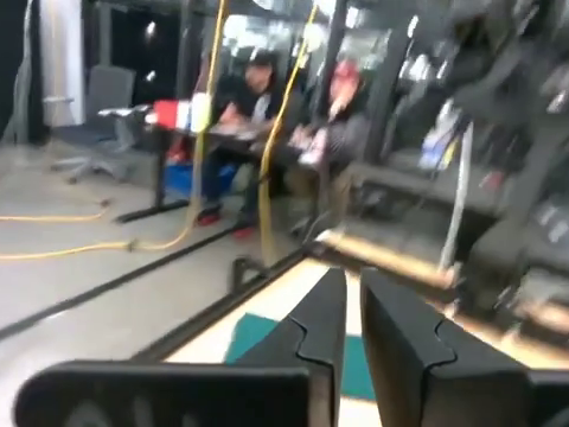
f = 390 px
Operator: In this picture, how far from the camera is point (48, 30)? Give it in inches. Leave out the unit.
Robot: 154.4
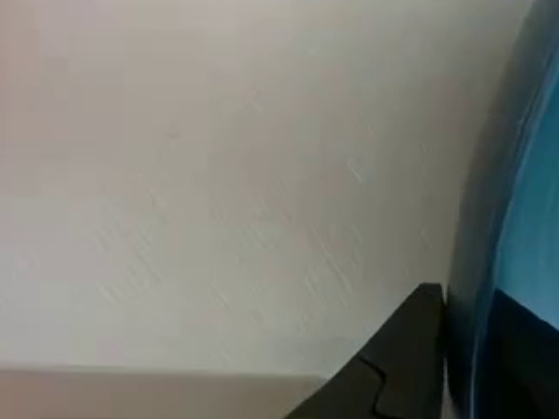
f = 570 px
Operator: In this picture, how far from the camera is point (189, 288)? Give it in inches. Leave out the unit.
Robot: 5.1
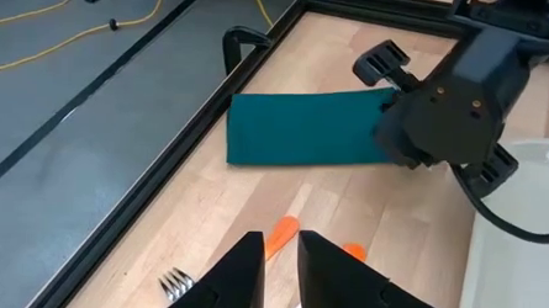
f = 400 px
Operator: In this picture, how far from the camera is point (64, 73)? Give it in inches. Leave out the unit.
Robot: 85.5
